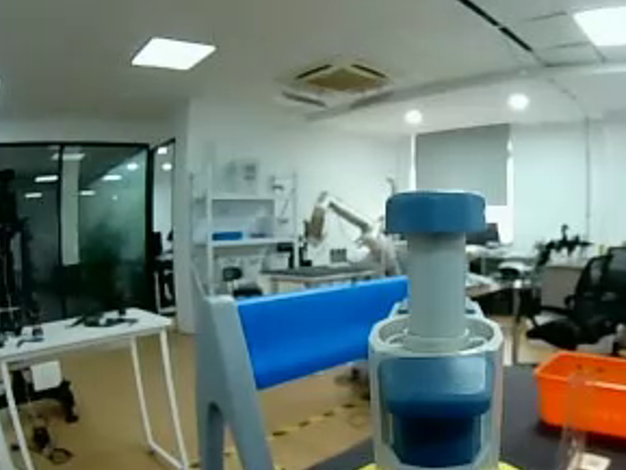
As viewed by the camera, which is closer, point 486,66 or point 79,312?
point 486,66

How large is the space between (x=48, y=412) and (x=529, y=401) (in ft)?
10.084

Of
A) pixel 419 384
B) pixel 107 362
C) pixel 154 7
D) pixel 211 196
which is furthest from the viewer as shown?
pixel 211 196

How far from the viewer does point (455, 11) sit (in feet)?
9.443

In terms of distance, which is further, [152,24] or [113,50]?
[113,50]

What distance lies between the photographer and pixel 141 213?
585.8cm

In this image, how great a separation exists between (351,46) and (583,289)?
2.646 m

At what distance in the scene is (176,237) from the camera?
511.5 cm

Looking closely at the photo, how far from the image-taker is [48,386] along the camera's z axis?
2.570 m

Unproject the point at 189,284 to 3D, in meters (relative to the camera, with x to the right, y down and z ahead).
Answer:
(-1.382, 0.507, 4.963)

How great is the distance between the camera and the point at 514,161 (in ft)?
18.137

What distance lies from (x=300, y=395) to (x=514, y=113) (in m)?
4.158

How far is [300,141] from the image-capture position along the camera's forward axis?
5712 millimetres

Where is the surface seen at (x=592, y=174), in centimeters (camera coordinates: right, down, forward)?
(327.4, -82.7, 476.3)

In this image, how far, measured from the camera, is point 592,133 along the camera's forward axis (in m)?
4.758

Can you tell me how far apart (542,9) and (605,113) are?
263.5cm

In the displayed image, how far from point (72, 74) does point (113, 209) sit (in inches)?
84.64

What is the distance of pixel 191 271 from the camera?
4.727m

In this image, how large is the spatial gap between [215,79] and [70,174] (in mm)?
2336

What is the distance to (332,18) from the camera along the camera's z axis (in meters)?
3.149

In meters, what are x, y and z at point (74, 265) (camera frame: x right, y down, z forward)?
(-3.028, 0.263, 5.224)

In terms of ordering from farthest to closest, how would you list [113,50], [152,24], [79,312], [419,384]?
[79,312], [113,50], [152,24], [419,384]

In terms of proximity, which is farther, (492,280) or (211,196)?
(211,196)
